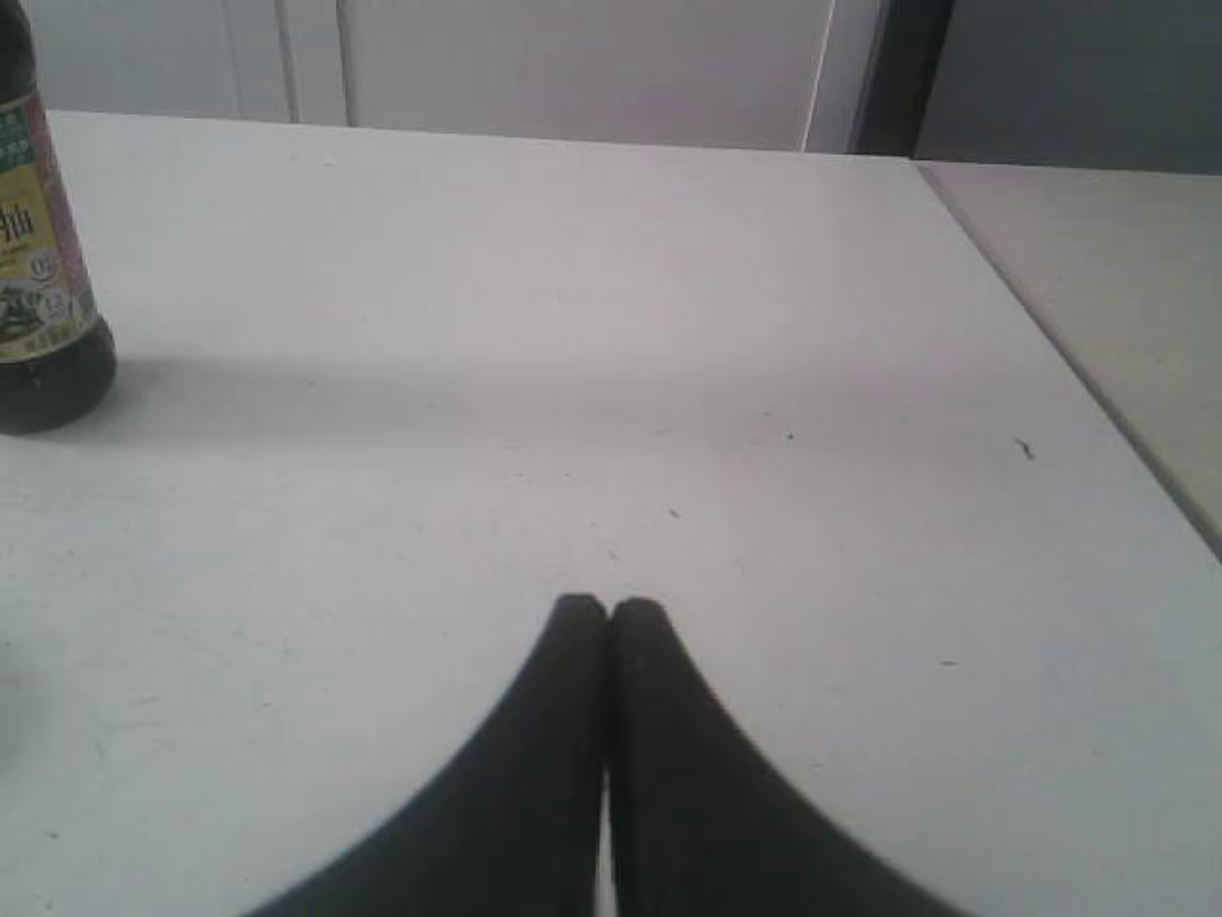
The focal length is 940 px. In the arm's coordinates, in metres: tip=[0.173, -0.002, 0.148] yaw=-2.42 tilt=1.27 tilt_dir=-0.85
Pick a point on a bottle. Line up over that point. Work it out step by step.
Bottle: pixel (42, 287)
Spot straight below the gripper: below the image
Gap right in the image ≈ -0.211 m
Gap up in the image ≈ 0.239 m
Image right, in the arm's axes = (cos(yaw), sin(yaw)) = (cos(-2.42), sin(-2.42)) = (-0.751, -0.661)
Image up, in the arm's axes = (-sin(yaw), cos(yaw)) = (0.661, -0.751)
Move = gap right × image right + gap up × image up = -0.211 × (-0.751, -0.661) + 0.239 × (0.661, -0.751) = (0.316, -0.040) m
New position = tip + move = (0.173, -0.002) + (0.316, -0.040) = (0.489, -0.042) m
Length of the move = √(0.316² + (-0.040)²) = 0.319 m
Lined up already (within 0.02 m)? 0.319 ≥ 0.02, so no
